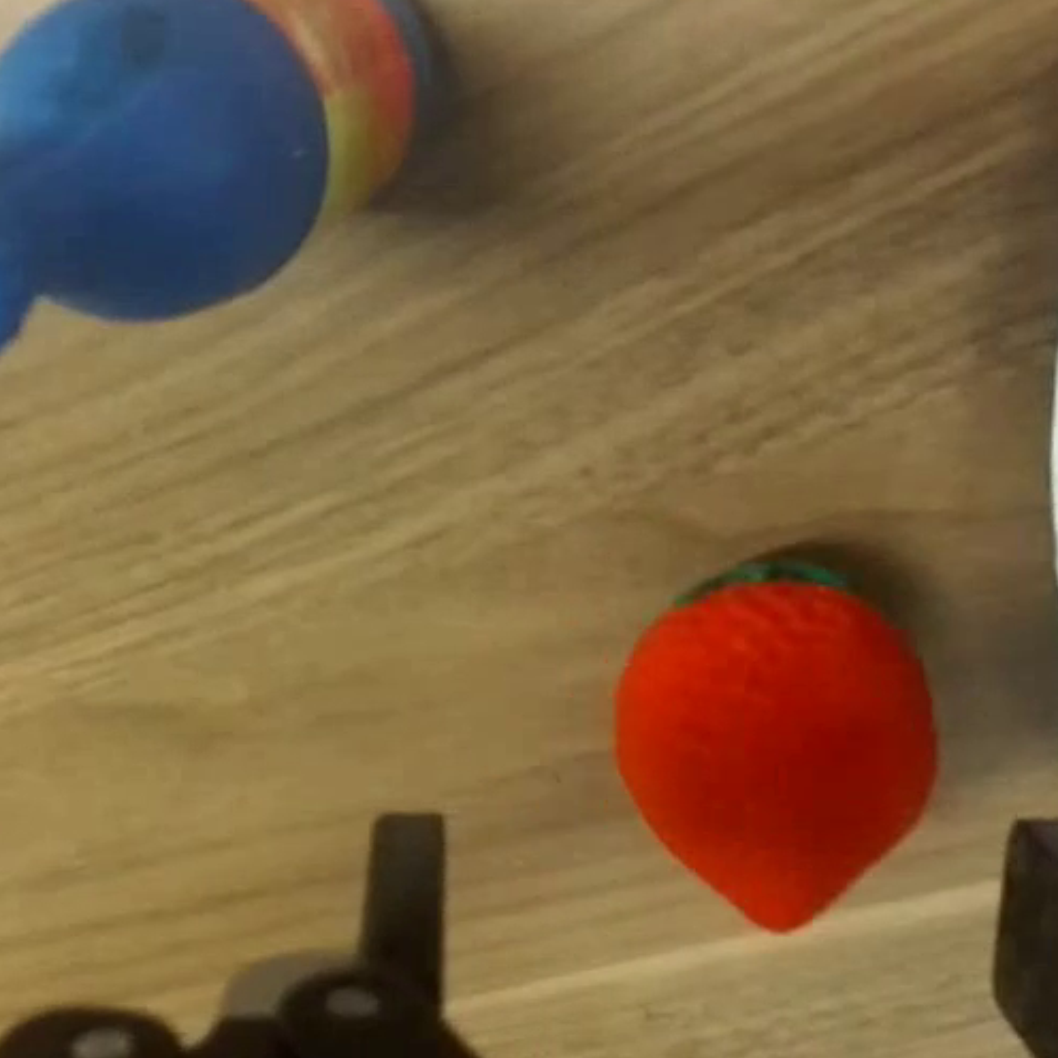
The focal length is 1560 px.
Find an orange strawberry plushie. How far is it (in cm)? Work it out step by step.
Pixel: (773, 687)
Endpoints: (661, 618), (890, 847)
Span in pixels = sqrt((890 - 661)^2 + (847 - 618)^2) = 324 px
Actual span ≈ 4.0 cm
Depth = focal length * actual span / span in pixels = 1560 * 4.0 / 324 = 19.3 cm
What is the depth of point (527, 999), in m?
0.279
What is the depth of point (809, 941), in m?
0.258
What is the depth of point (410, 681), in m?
0.253
